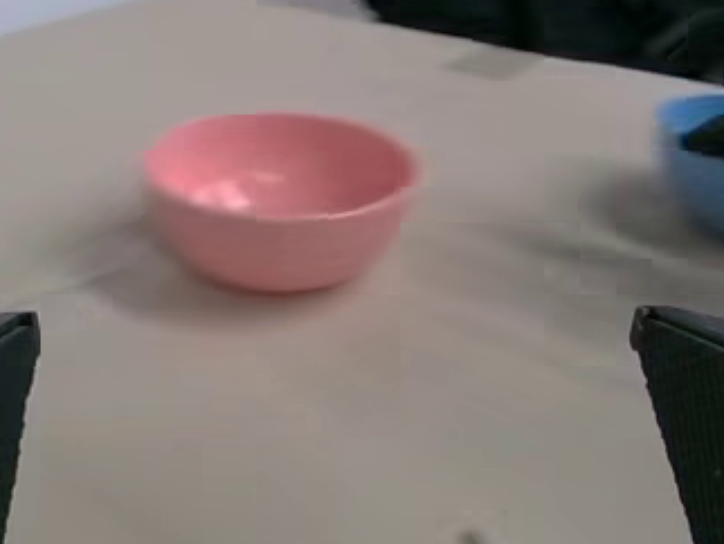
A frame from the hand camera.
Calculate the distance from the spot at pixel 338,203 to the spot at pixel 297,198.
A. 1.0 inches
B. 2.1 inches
A.
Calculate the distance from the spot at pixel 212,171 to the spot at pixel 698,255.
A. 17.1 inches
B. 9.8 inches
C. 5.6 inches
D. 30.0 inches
B.
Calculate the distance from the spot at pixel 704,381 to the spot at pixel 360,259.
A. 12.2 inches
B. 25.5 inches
A.
